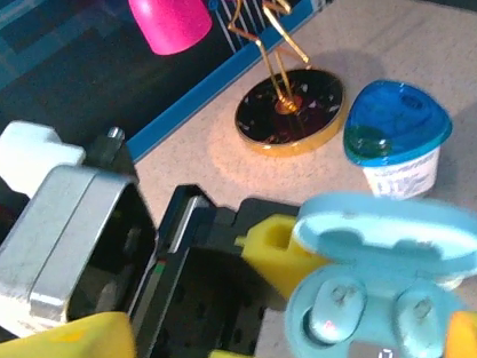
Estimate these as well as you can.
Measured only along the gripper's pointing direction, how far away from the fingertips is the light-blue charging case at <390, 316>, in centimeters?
3.8 centimeters

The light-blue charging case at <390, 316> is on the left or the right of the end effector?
right

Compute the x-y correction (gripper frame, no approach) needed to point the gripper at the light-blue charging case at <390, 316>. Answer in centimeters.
right 3.3 centimeters / down 3.2 centimeters

